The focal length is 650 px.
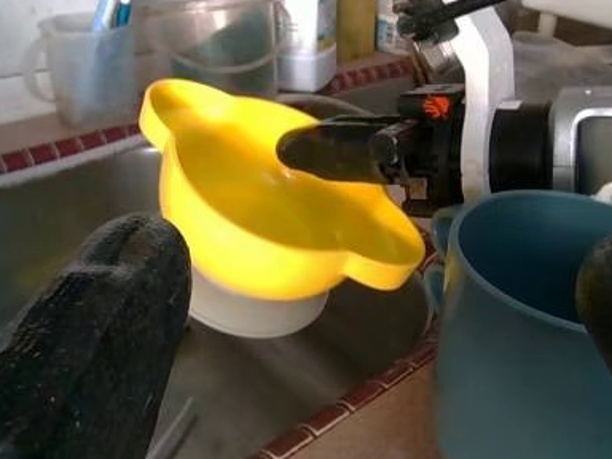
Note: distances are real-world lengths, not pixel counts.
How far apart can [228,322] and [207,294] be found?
0.019 metres

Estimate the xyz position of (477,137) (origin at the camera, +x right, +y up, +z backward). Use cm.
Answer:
(7.3, 3.9, -27.1)

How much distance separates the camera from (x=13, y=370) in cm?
6.4

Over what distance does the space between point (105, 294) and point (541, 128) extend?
0.226 metres

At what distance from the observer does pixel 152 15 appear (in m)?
0.499

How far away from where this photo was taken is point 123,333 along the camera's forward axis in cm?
7.5

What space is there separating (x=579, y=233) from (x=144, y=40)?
0.388 m

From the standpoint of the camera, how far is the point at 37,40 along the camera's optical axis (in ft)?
1.719

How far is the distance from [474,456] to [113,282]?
0.576ft

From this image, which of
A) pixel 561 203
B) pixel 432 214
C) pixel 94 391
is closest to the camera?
pixel 94 391

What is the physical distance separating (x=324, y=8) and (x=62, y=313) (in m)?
0.554

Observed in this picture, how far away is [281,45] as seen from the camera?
587 mm

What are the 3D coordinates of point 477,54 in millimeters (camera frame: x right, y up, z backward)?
(71, 72, -260)

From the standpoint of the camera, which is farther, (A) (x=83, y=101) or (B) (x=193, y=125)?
(A) (x=83, y=101)

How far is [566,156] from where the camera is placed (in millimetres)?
252

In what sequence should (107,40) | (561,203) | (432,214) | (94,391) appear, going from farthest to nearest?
(107,40)
(432,214)
(561,203)
(94,391)

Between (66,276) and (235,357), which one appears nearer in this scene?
(66,276)

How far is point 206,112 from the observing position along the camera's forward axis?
0.342 metres

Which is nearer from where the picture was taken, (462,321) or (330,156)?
(462,321)

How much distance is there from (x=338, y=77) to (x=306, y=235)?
370 mm

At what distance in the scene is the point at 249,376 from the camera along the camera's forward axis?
49.2 centimetres

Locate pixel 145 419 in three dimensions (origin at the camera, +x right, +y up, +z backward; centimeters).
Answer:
(-2.0, -2.4, -8.2)

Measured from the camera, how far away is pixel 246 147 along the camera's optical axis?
0.354 m
